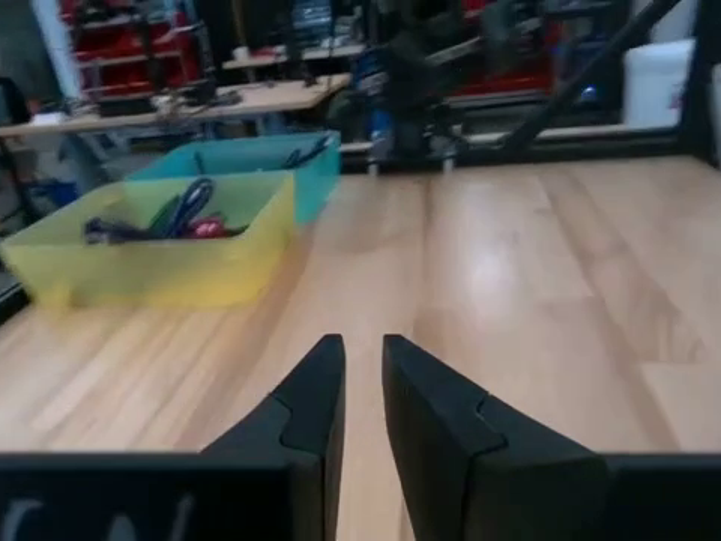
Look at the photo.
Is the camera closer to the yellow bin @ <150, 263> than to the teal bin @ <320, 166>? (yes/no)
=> Yes.
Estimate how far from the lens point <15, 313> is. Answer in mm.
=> 449 mm.
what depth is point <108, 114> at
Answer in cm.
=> 211.3 cm.
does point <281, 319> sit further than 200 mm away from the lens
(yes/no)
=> Yes.
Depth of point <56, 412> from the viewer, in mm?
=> 319 mm.
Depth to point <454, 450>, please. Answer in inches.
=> 2.6 in.
